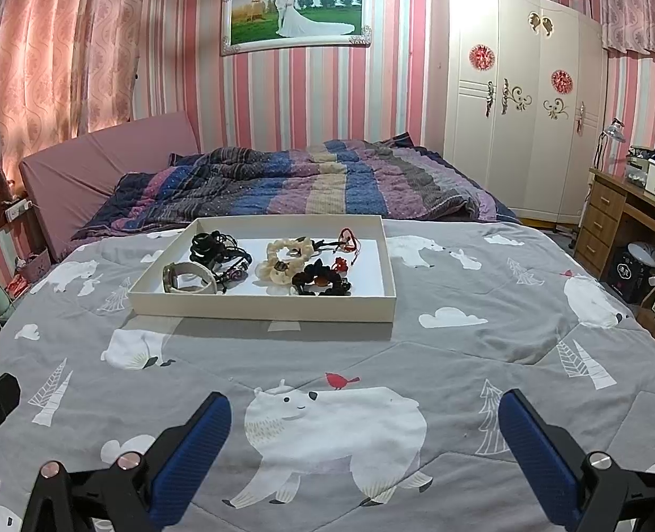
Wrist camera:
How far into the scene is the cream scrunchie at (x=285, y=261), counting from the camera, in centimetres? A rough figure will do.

46 cm

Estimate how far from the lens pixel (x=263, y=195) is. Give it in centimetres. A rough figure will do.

150 cm

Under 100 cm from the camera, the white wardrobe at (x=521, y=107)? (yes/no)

no

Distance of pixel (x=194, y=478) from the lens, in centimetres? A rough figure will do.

7 cm

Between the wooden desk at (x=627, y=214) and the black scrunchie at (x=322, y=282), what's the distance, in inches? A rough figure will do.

90 in

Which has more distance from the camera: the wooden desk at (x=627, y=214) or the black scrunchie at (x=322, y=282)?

the wooden desk

